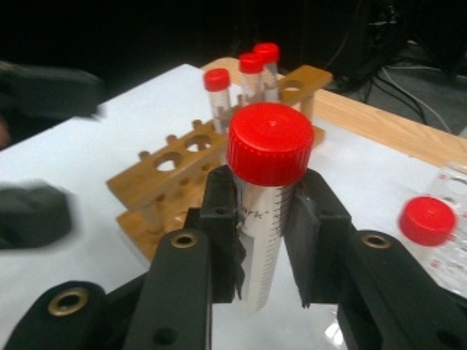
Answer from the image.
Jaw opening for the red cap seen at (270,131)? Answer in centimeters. 1.6 cm
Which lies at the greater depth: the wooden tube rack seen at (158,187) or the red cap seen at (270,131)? the wooden tube rack
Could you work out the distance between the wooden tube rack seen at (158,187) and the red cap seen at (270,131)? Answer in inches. 6.9 in
